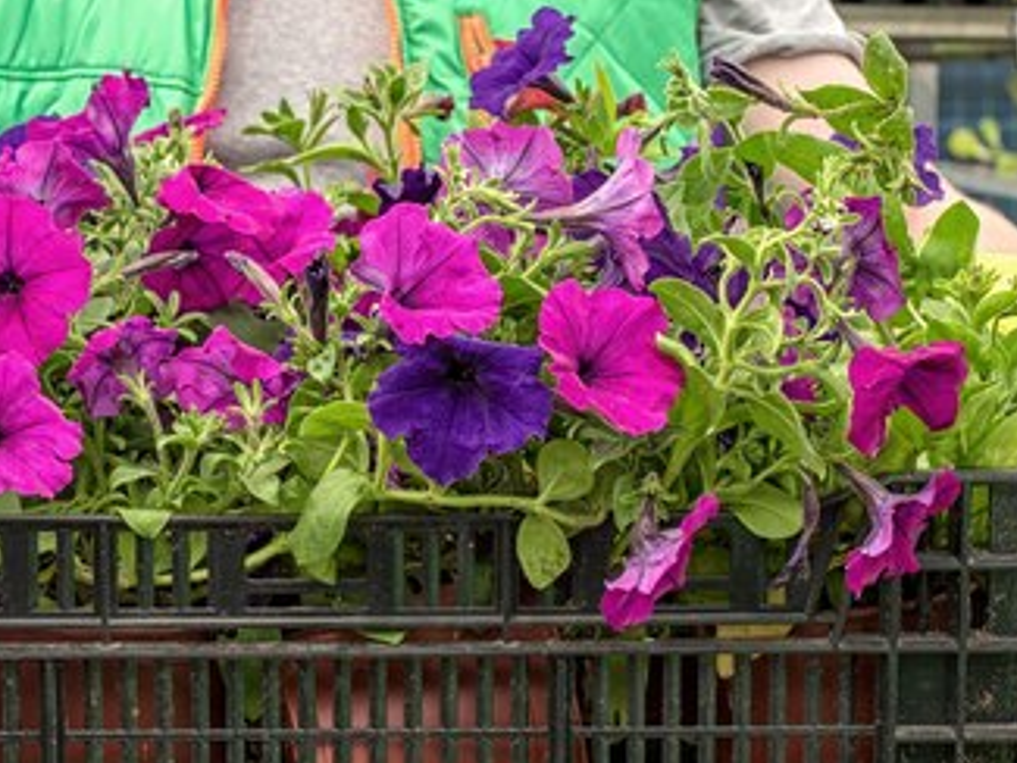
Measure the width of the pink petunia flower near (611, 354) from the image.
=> 0.07 metres
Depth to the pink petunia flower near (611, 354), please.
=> 1.85 metres
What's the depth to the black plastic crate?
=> 1.87 metres
